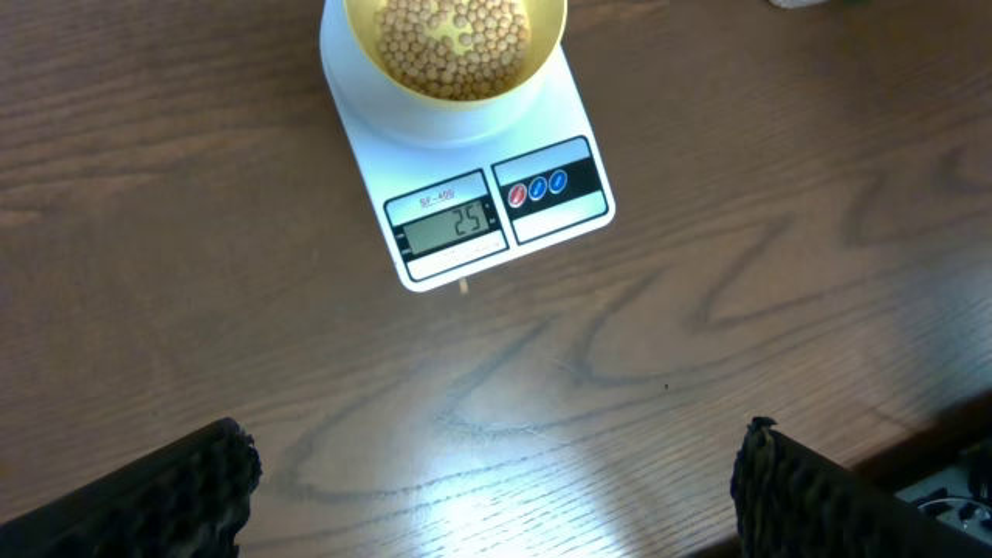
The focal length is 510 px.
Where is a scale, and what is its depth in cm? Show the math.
Pixel: (487, 185)
Edge pixels: (355, 154), (571, 76)
Apparent size = sqrt((571 - 355)^2 + (154 - 76)^2) = 230 px
Real size ≈ 15.0 cm
Distance = focal length * real size / apparent size = 510 * 15.0 / 230 = 33.3 cm
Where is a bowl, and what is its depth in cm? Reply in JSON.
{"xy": [546, 22], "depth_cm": 29.2}
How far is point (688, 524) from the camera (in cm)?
35.7
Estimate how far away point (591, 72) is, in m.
0.362
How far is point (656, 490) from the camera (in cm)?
35.5
